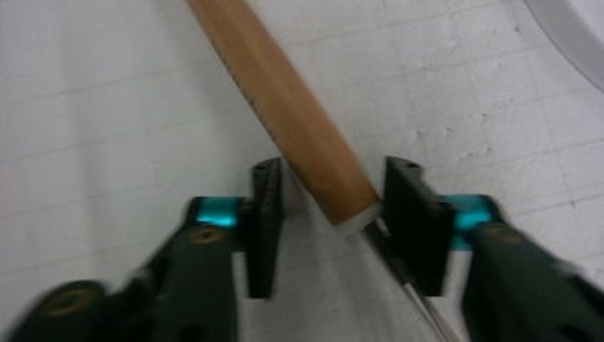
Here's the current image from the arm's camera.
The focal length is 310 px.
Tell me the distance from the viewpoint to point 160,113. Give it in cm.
I'd say 11.2 cm.
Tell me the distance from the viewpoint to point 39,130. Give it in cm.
I'd say 11.1 cm.
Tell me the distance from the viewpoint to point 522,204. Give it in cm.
I'd say 11.0 cm.
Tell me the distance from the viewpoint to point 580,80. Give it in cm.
I'd say 11.4 cm.
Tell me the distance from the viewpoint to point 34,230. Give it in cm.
I'd say 10.8 cm.
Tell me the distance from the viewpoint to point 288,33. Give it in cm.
I'd say 11.5 cm.
